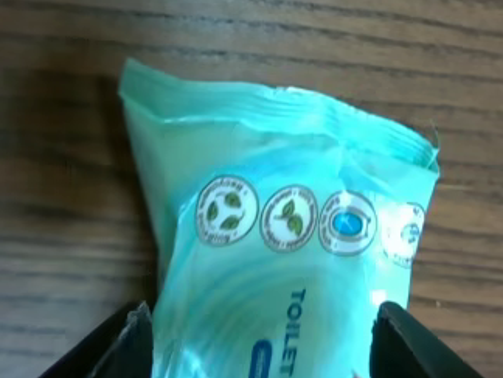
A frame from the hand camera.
alignment offset from the gripper axis to the teal toilet-tissue pack near (287, 273) - 6 millimeters to the right, 2 millimeters up.
